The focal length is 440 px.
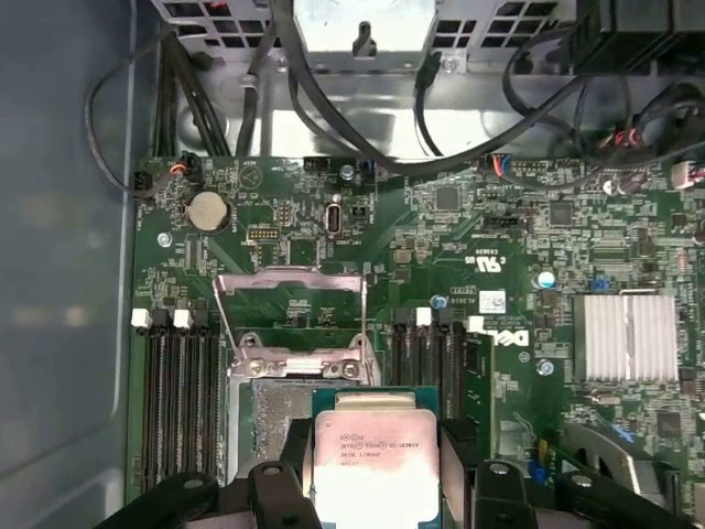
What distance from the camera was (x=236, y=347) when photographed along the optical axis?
0.220 metres

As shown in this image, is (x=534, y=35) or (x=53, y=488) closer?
(x=53, y=488)

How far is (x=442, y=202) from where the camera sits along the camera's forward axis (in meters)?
0.225

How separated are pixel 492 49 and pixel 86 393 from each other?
265 mm

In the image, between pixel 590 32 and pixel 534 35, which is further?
pixel 534 35

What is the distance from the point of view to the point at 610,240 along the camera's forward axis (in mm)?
222

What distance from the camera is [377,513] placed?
0.491 ft

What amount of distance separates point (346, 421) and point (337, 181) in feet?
0.406

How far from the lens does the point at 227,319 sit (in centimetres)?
21.7

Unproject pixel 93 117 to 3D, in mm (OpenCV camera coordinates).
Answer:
(-115, -68, 194)

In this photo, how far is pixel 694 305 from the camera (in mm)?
219

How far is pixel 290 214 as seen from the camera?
22.6 cm

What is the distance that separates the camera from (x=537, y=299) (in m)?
0.221

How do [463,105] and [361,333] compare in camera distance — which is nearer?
[361,333]

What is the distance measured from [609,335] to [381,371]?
11.1 cm

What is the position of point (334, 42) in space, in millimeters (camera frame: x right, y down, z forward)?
(-5, -77, 147)

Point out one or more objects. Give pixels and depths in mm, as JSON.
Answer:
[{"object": "cpu cover", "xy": [289, 279], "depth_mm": 224}]

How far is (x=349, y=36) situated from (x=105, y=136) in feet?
0.426
